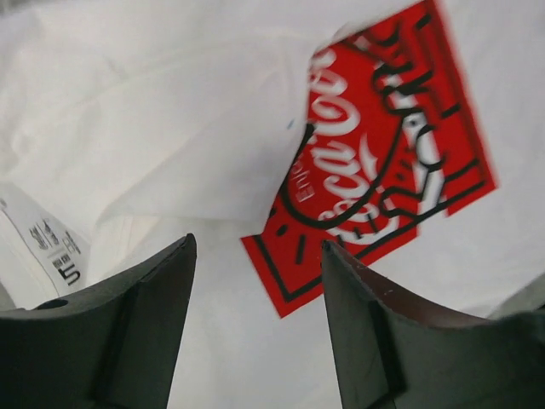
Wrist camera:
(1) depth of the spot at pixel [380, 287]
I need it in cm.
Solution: 9.1 cm
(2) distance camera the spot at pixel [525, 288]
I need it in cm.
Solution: 36.2 cm
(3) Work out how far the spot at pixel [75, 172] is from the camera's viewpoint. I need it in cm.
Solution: 23.2 cm
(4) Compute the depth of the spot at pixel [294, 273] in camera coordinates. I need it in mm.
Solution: 285 mm
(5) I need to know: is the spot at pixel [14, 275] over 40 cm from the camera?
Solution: No
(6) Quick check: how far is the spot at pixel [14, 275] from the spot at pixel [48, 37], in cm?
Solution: 16.4 cm
